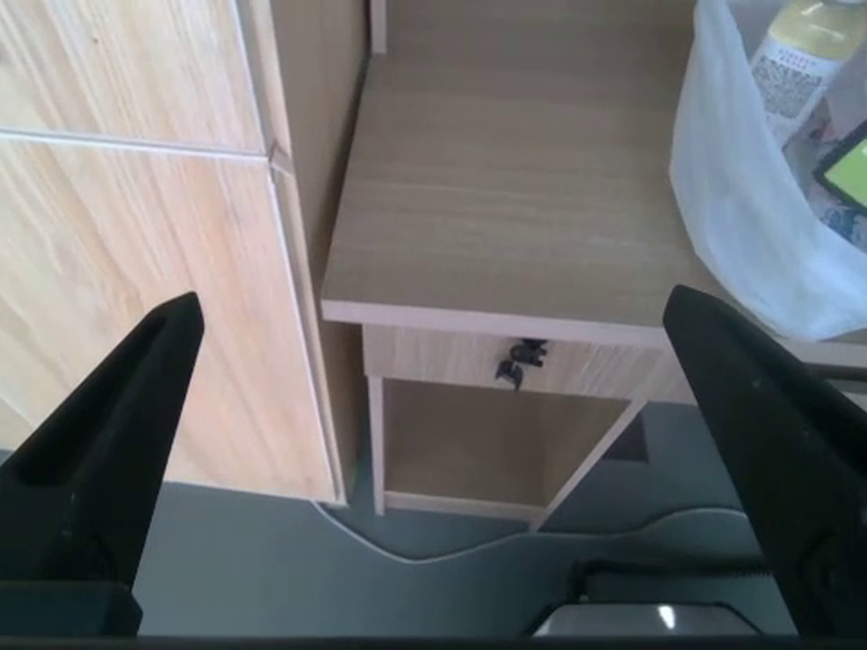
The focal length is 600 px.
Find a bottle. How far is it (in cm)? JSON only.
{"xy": [819, 29], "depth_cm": 43.5}
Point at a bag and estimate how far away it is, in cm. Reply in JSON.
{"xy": [811, 286], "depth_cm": 39.9}
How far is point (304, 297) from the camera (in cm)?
53.7
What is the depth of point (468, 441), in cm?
105.3
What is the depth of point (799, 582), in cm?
9.0
